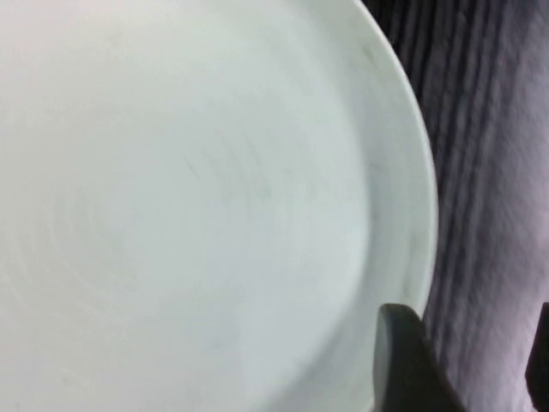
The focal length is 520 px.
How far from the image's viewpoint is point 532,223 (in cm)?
18.5

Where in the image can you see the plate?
(198,197)

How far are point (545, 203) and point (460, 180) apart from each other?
1.24 inches

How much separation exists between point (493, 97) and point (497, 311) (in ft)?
0.246

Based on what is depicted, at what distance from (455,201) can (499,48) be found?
0.181ft

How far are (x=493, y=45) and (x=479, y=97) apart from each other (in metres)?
0.019

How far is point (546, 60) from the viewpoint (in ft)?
0.588

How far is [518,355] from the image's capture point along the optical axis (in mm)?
184

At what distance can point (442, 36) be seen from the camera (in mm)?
182

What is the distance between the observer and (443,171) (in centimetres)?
18.2

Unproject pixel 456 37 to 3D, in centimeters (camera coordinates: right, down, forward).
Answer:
(6.4, -6.1, 18.1)

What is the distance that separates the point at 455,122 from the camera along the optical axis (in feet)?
0.596

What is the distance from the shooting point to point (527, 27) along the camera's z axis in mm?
180

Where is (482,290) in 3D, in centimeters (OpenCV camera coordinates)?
(7.5, 2.7, 18.5)

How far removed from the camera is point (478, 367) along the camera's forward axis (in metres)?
0.185
